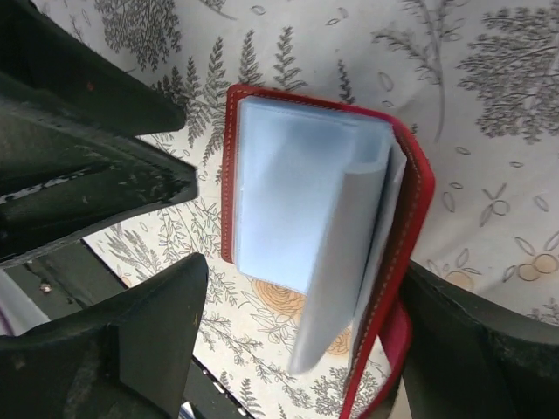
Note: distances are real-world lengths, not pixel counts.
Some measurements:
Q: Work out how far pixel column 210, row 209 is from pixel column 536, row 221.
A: ~16.8 cm
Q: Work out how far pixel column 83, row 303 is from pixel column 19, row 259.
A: ~21.6 cm
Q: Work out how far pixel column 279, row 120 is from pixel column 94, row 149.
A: ~7.6 cm
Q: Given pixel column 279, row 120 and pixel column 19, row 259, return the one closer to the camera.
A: Pixel column 19, row 259 is closer to the camera.
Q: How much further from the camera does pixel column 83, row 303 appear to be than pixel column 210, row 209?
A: Estimated 9.8 cm.
